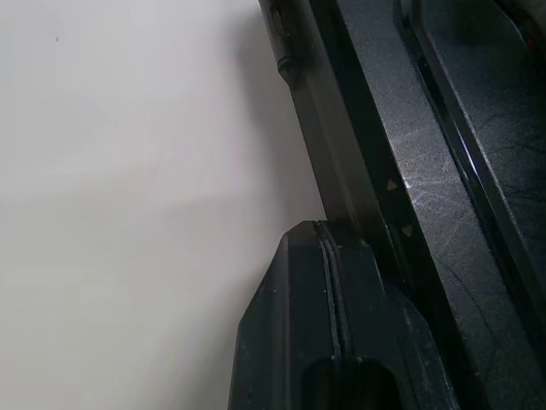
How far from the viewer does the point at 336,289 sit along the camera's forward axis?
0.065 m

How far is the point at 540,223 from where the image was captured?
7.7 cm

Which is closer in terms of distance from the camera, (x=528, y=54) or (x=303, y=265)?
(x=303, y=265)

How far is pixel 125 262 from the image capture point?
9.5cm

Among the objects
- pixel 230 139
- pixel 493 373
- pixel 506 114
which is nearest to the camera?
pixel 493 373

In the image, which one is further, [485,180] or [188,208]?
[188,208]

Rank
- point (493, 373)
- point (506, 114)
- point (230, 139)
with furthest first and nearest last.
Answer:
1. point (230, 139)
2. point (506, 114)
3. point (493, 373)

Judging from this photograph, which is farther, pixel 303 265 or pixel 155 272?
pixel 155 272

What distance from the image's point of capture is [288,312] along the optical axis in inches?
2.42

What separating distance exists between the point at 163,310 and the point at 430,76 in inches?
3.10

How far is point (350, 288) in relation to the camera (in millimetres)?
65

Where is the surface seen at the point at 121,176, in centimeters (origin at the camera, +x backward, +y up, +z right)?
(-10.3, 0.7, -3.8)

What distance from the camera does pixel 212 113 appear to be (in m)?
0.114

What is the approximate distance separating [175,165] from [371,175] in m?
0.052

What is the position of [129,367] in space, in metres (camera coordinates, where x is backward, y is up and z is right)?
(-0.086, -0.034, -0.030)

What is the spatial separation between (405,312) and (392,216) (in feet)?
0.064

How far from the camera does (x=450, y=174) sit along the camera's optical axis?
0.079 meters

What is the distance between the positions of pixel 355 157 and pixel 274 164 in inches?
1.26

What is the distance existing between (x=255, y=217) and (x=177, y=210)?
0.77 inches

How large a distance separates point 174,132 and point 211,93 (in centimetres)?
1.7

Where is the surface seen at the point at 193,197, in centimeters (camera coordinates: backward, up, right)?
(-10.3, 0.2, -2.0)

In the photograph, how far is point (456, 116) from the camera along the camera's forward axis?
0.085 metres

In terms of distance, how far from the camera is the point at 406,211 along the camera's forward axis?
0.248 feet
